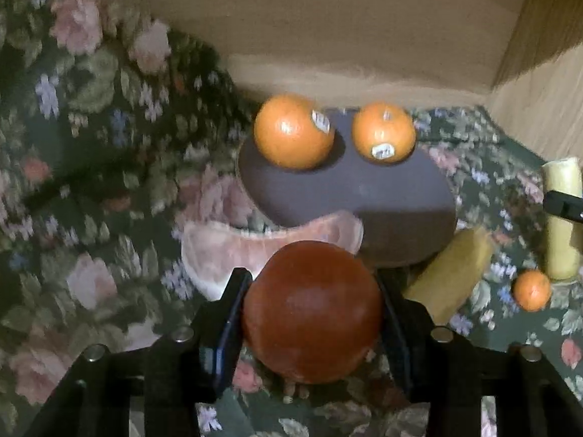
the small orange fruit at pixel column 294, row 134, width Approximately 6.7 centimetres
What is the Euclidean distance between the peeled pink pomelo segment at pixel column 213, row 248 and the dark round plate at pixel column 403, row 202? Approximately 16.8 centimetres
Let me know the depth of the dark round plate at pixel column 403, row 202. Approximately 26.4 centimetres
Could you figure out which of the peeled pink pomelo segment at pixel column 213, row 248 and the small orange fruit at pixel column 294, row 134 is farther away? The small orange fruit
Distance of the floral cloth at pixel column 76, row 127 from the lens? Approximately 16.4 centimetres
